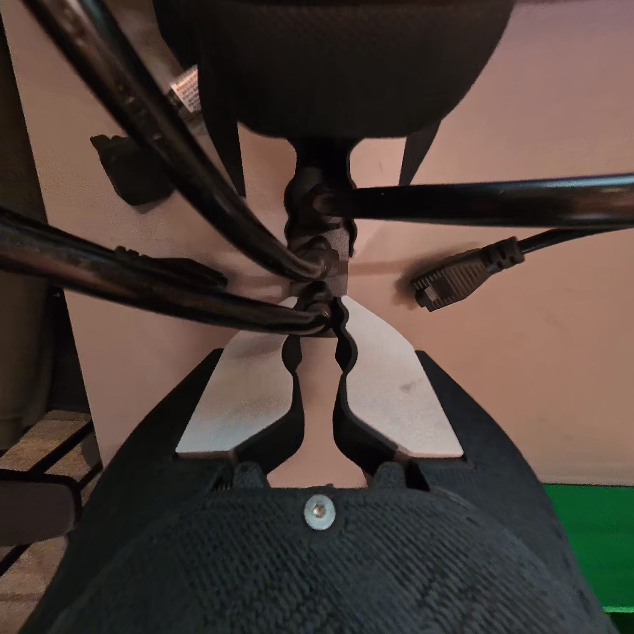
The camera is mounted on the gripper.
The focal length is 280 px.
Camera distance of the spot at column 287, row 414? approx. 72 mm
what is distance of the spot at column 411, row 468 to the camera approx. 62 mm
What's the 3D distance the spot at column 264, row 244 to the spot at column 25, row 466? approx. 1694 mm
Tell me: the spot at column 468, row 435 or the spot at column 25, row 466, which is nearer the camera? the spot at column 468, row 435
